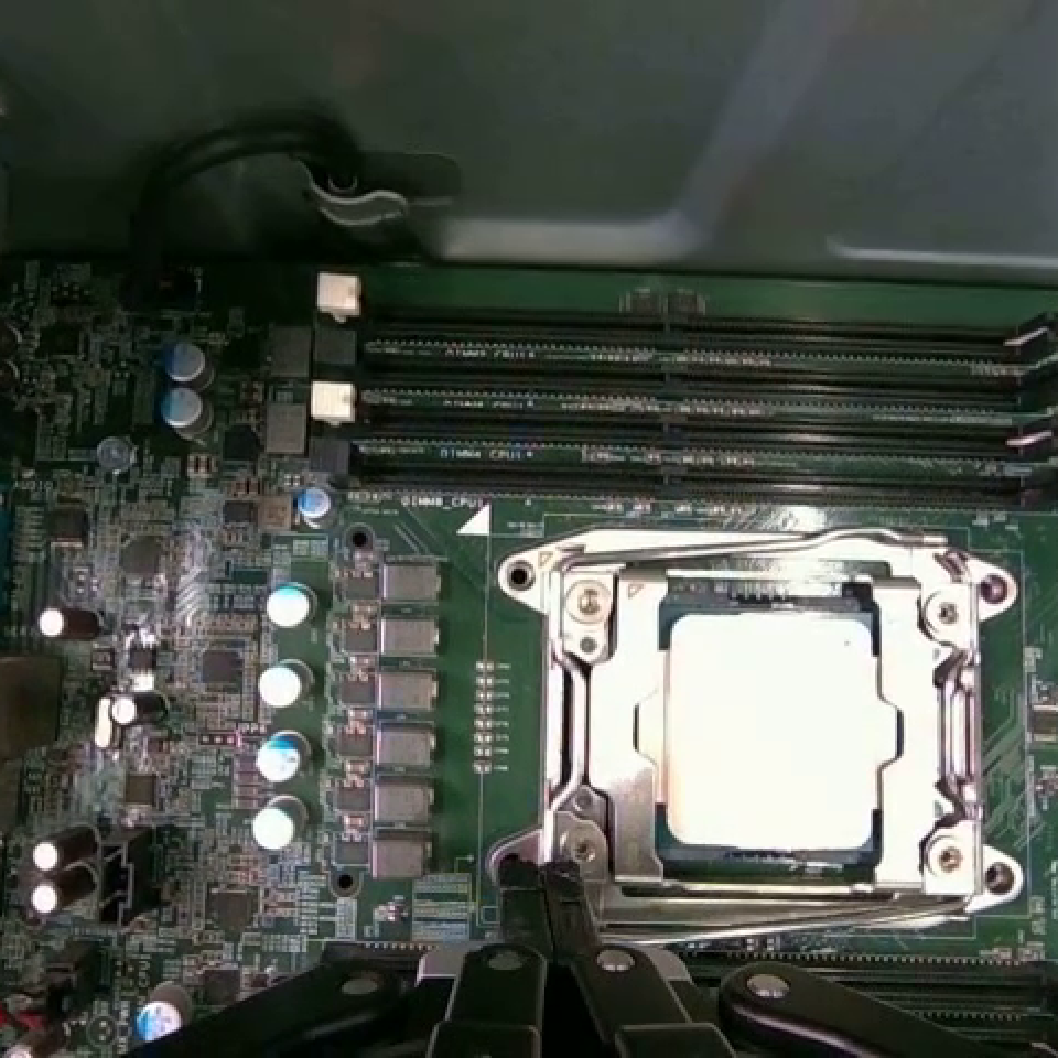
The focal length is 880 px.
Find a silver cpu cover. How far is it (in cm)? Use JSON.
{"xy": [765, 770], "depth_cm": 16.2}
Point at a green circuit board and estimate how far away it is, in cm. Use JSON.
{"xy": [192, 534], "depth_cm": 17.4}
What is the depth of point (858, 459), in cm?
17.4
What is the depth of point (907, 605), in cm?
16.6
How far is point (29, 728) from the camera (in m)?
0.159
